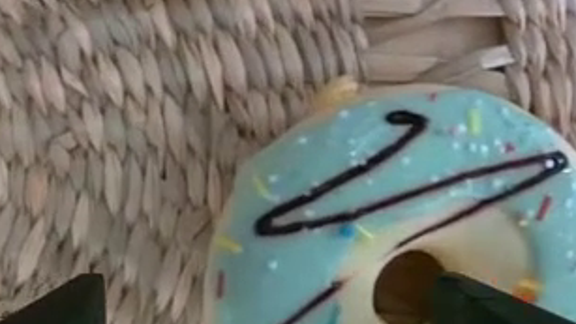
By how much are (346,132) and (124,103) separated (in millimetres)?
50

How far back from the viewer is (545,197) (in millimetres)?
117

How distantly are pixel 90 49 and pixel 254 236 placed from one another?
0.183 ft

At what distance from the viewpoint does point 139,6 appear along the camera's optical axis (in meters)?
0.131

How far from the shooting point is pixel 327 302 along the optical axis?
109 mm

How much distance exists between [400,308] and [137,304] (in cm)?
5.7

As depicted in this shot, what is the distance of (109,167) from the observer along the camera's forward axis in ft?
0.425

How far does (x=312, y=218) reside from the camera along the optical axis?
0.109 metres

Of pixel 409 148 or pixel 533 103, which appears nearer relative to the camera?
pixel 409 148

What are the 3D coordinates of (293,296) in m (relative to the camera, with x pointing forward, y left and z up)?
(0.108, -0.001, -0.024)

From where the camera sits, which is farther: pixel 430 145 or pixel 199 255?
pixel 199 255

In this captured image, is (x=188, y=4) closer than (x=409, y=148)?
No

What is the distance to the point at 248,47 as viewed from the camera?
0.446 ft

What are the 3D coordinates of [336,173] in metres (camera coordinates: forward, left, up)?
(0.110, -0.008, -0.002)

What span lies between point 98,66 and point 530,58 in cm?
9.8

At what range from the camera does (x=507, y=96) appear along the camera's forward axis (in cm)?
14.9

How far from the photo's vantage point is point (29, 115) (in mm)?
127
